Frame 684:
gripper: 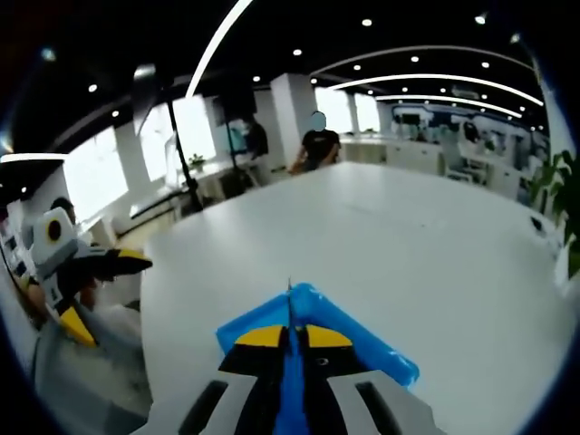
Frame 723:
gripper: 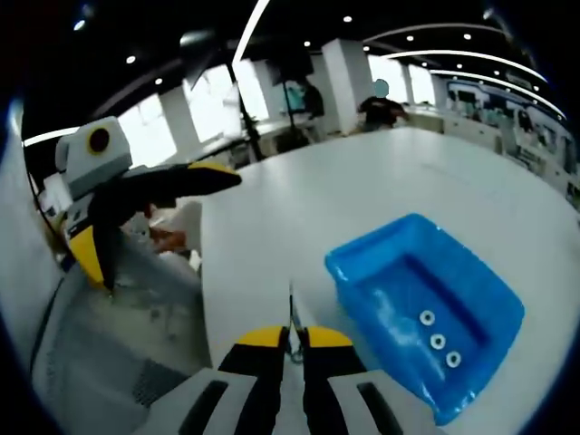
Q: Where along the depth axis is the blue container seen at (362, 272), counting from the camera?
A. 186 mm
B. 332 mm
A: A
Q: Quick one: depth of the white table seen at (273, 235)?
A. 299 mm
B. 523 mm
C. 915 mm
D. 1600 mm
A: A
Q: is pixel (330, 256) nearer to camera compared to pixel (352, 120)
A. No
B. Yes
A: B
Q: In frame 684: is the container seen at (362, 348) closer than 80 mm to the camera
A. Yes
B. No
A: B
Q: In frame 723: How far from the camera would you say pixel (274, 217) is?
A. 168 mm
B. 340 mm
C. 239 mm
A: B
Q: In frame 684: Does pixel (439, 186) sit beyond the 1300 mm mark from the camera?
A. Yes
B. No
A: B
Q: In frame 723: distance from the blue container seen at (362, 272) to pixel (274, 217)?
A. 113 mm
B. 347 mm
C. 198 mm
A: C
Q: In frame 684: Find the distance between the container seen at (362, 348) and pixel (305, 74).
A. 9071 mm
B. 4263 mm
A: B
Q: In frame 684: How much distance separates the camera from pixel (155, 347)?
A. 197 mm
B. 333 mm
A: A
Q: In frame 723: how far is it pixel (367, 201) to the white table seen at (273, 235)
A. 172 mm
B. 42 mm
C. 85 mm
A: A
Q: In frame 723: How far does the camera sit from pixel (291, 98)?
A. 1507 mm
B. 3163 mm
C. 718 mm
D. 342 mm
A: A
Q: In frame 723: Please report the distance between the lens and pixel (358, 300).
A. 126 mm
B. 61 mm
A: A
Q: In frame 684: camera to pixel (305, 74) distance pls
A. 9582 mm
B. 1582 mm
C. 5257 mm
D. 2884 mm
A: D
